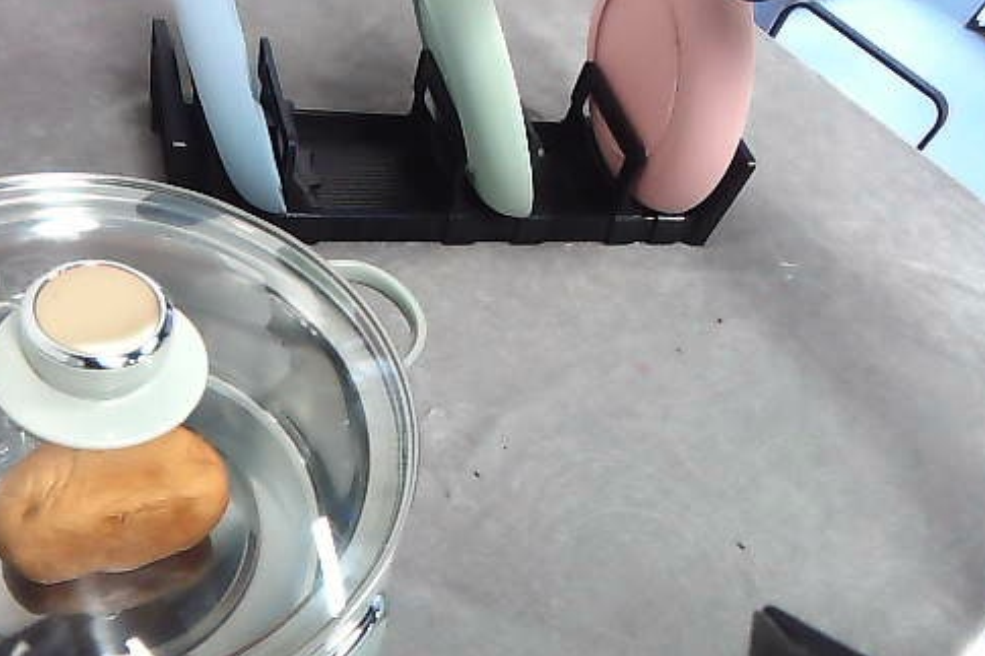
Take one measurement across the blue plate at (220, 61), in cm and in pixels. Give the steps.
Physical span ≈ 3.1 cm
Edge pixels: (193, 78), (250, 64)
Span in pixels = √((250 − 193)² + (78 − 64)²) = 59 px
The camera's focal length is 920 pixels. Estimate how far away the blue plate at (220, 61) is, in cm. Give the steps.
Distance from the camera = focal length × physical span / span in pixels = 920 × 3.1 / 59 = 48.3 cm
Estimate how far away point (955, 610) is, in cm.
57.0
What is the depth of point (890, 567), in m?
0.576
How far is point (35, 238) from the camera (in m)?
0.393
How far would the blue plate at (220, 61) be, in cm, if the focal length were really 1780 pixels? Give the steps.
Distance from the camera = focal length × physical span / span in pixels = 1780 × 3.1 / 59 = 93.5 cm
